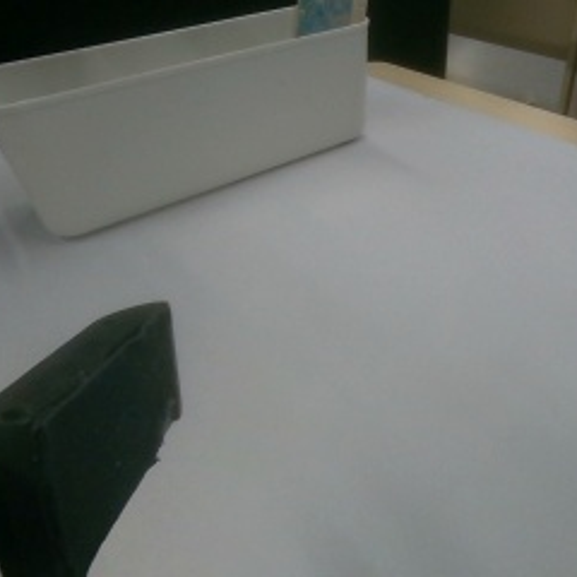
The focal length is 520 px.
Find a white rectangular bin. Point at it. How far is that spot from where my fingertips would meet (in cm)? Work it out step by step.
Where the fingertips would meet: at (403, 319), depth ~ 11.2 cm
White rectangular bin: at (138, 121), depth ~ 33.5 cm
Ahead = object depth - fingertip depth = 33.5 - 11.2 = 22.3 cm
Right of the fingertips ~ -15.3 cm
Down from the fingertips ~ -11.4 cm
Total distance = sqrt(ahead**2 + right**2 + down**2) = sqrt(22.3**2 + (-15.3)**2 + (-11.4)**2) = 29.3 cm
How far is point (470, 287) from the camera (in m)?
0.30
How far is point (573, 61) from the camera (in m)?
1.69
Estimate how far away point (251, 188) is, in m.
0.40
